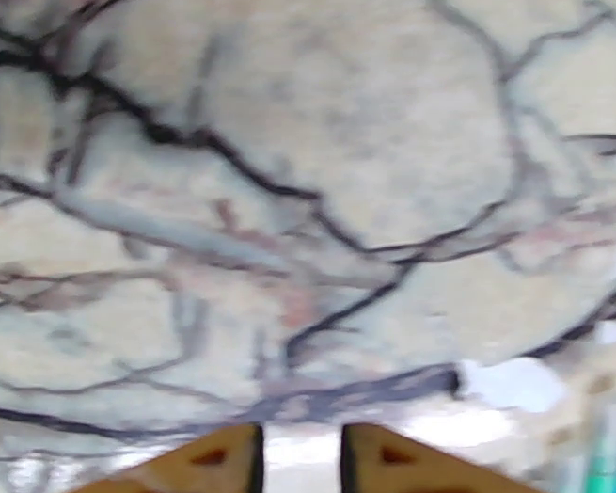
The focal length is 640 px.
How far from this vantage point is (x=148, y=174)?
0.177 meters

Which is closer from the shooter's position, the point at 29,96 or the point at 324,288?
the point at 29,96

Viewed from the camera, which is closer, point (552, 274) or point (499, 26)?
point (499, 26)

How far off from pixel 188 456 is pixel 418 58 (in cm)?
14.7

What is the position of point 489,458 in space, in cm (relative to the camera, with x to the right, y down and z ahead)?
(6.8, 8.4, 22.3)

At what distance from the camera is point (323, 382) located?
0.201 meters

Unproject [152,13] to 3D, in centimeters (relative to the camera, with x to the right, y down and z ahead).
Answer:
(-4.5, -6.6, 16.8)

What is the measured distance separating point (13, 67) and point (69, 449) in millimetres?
121

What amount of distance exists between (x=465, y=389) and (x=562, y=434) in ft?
0.185

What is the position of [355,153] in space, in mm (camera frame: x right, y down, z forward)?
(14, -28, 190)

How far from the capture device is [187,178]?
180 millimetres

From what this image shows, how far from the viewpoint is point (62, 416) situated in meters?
0.184

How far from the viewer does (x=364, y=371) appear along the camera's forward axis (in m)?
0.204

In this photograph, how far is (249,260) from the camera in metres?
0.188

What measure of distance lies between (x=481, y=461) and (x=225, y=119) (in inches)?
6.15

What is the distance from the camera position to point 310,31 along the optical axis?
0.590ft

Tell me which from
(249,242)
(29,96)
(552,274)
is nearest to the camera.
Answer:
(29,96)

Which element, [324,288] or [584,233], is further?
[584,233]

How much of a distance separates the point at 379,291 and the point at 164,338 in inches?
2.69

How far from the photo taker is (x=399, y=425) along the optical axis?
21.1 centimetres

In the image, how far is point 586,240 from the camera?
0.216 metres

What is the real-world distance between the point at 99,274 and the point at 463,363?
124 millimetres

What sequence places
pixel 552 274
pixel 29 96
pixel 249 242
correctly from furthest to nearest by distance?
pixel 552 274 > pixel 249 242 > pixel 29 96
